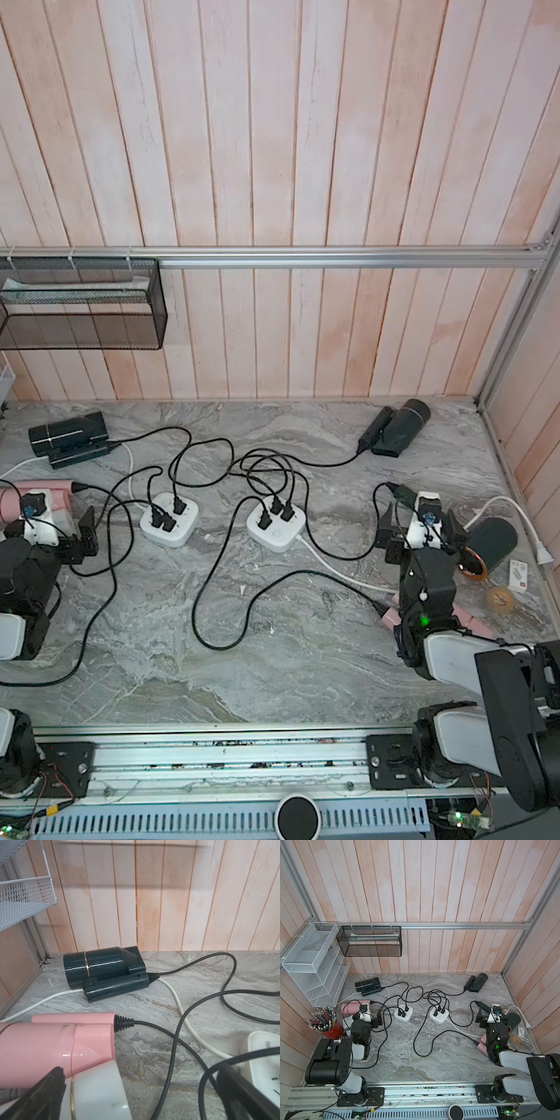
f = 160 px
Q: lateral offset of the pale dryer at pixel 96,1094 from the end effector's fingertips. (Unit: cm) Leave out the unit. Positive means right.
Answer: -3.5
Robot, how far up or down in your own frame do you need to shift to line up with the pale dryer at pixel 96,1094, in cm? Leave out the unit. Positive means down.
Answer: +3.7
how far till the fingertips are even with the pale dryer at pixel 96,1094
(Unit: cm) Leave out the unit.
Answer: 0.8
